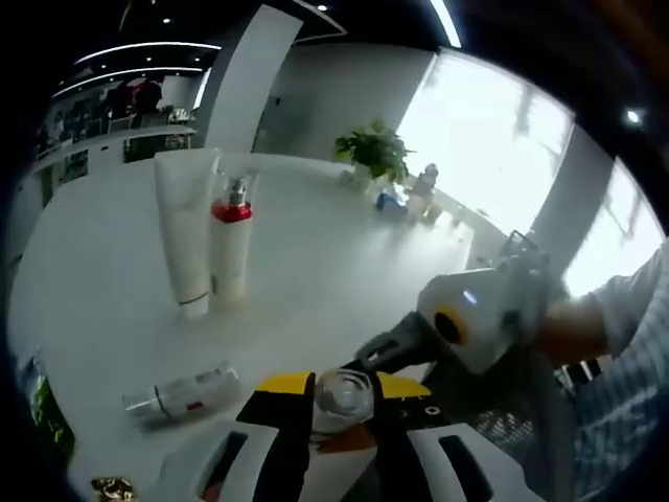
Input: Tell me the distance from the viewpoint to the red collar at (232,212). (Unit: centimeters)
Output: roughly 18.8 cm
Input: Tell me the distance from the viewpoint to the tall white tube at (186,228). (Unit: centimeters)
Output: roughly 15.2 cm
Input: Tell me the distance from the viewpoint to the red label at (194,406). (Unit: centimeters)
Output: roughly 13.2 cm
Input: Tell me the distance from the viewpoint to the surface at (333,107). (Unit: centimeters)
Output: roughly 201.1 cm
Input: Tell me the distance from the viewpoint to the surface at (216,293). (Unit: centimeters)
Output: roughly 24.2 cm
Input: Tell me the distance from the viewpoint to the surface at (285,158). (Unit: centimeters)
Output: roughly 106.1 cm
